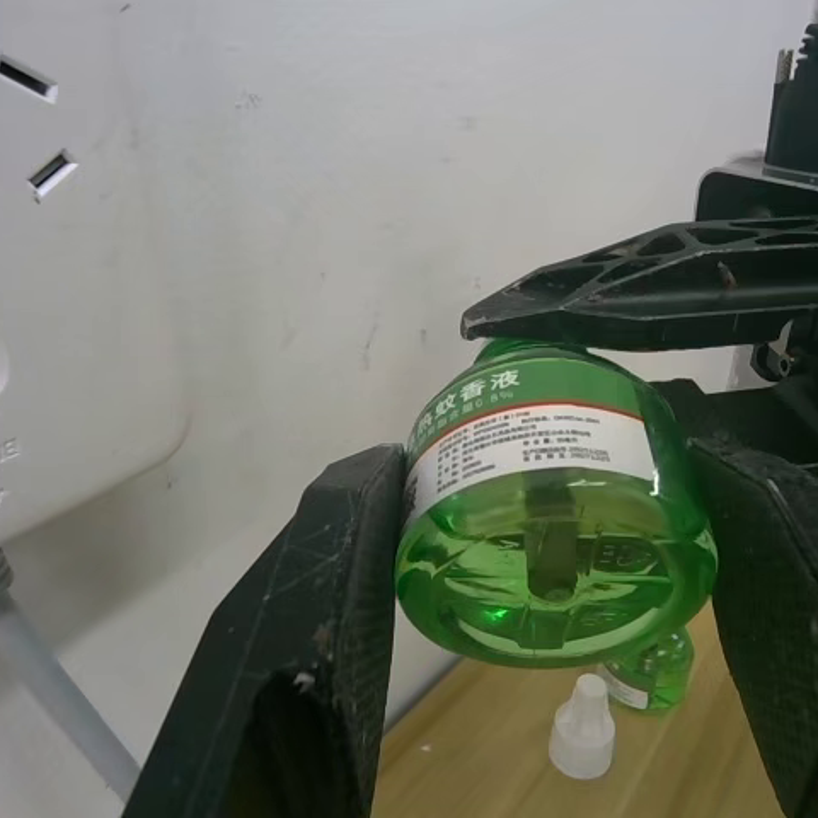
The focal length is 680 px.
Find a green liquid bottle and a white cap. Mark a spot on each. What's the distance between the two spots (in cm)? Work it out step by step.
Green liquid bottle: pixel (556, 546), depth ~ 8.0 cm
White cap: pixel (593, 745), depth ~ 34.3 cm
Gap across the image ~ 16.3 cm
Depth gap = 34.3 - 8.0 = 26.3 cm
Straight-line distance = sqrt(gap across the image**2 + depth gap**2) = sqrt(16.3**2 + 26.3**2) = 30.9 cm
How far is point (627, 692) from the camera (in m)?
0.386
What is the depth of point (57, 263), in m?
0.111
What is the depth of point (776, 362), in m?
0.146
